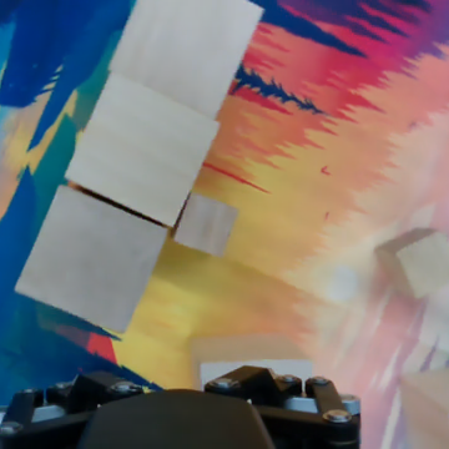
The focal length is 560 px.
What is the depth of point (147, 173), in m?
0.282
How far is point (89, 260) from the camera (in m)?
0.281
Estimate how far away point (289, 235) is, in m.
0.348
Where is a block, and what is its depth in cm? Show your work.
Location: (92, 257)
Edges: (38, 237), (147, 284)
Apparent span = √((147 - 38)² + (284 - 237)²) = 119 px
Real span ≈ 5.9 cm
Depth = focal length · real span / apparent span = 560 · 5.9 / 119 = 27.8 cm
